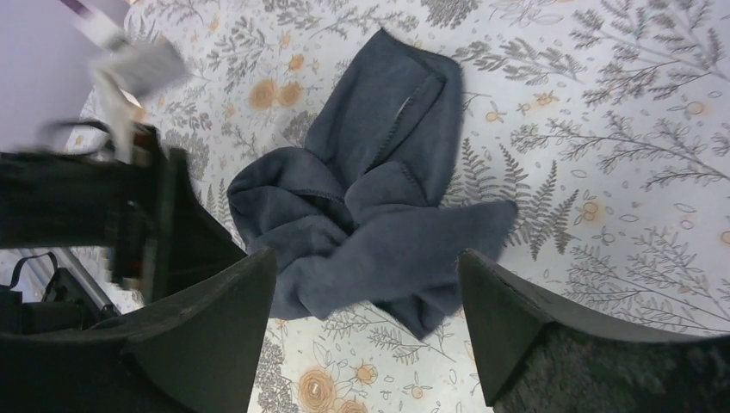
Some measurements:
Looking at the image, is the grey cloth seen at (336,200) situated on the gripper's left or right?
left
